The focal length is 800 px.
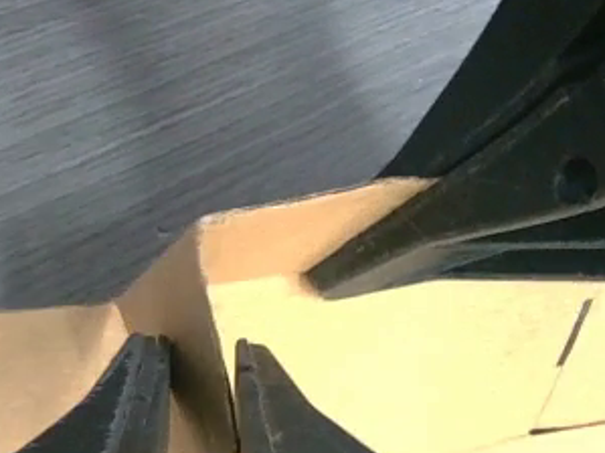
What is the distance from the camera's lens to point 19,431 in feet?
0.541

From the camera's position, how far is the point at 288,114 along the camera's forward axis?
265mm

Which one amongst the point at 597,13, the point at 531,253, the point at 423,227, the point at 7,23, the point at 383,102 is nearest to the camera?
the point at 597,13

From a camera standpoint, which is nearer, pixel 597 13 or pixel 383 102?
pixel 597 13

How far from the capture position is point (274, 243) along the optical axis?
17.1 centimetres

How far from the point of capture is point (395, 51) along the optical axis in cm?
29.4

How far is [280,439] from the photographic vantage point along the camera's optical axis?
0.092 metres

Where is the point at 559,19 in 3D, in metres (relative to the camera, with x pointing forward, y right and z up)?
(0.136, 0.041, 0.034)

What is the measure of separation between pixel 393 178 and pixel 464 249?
23 mm

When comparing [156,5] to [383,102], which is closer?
[156,5]

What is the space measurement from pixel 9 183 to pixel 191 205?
0.056 meters

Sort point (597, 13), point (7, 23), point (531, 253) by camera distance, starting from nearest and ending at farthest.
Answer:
point (597, 13) < point (531, 253) < point (7, 23)

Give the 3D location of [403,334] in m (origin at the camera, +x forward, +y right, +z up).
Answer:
(0.234, 0.029, -0.032)

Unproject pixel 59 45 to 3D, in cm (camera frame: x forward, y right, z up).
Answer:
(22.3, -6.9, 5.2)

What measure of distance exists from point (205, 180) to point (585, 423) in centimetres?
16.8

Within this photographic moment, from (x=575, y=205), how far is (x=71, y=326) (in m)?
0.107

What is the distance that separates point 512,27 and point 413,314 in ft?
0.351

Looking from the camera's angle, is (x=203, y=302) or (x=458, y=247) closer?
(x=203, y=302)

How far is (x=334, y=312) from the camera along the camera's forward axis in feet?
0.705

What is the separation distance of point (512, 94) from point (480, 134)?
11 millimetres

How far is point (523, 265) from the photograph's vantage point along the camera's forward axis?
190mm

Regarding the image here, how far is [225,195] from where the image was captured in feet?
0.815

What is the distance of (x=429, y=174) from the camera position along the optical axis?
0.167 m
